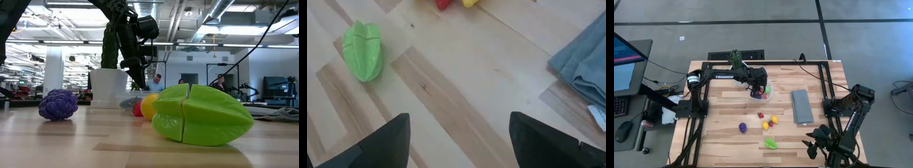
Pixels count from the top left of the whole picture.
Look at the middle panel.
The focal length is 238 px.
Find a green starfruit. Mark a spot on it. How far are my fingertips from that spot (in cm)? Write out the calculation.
Where the fingertips would meet: at (461, 121), depth ≈ 10.9 cm
Green starfruit: at (362, 50), depth ≈ 27.8 cm
Forward = object depth - fingertip depth = 27.8 - 10.9 = 16.9 cm
Right of the fingertips ≈ -9.9 cm
Down from the fingertips ≈ -5.4 cm
Total distance = √(forward² + right² + down²) = √(16.9² + (-9.9)² + (-5.4)²) = 20.3 cm
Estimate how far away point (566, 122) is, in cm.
21.5
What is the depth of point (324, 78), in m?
0.321
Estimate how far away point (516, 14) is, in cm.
27.8
